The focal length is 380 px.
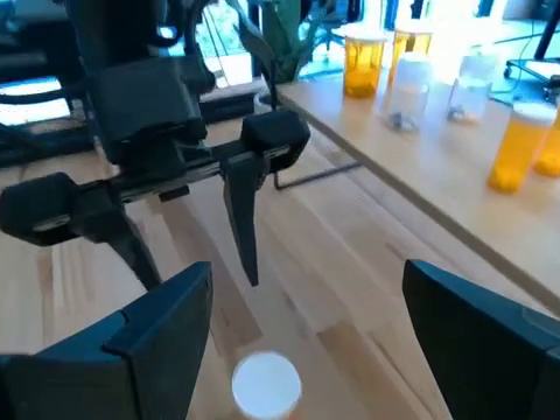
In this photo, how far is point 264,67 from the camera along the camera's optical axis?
549 millimetres

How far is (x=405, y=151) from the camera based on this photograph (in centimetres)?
32.9

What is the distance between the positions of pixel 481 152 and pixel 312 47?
0.33 metres

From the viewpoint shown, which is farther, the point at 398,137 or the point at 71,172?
the point at 71,172

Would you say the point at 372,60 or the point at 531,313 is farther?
the point at 372,60

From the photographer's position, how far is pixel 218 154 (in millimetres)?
252

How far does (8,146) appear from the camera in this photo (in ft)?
1.95

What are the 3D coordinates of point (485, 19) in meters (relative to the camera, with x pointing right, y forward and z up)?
(2.387, 4.358, 2.213)

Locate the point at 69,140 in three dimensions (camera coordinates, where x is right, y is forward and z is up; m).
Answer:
(-0.346, 0.615, 0.114)

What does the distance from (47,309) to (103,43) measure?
28.2 cm

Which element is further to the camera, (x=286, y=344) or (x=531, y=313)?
(x=286, y=344)

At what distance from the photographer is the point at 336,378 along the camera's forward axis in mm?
317

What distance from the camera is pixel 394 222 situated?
47.9 cm

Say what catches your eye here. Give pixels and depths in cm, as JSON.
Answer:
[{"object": "white cap", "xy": [267, 385], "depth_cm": 24.9}]

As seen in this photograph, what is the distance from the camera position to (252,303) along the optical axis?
1.241ft

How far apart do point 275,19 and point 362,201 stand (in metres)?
0.28

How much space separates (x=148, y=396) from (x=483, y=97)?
387mm

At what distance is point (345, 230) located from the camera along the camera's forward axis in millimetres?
467
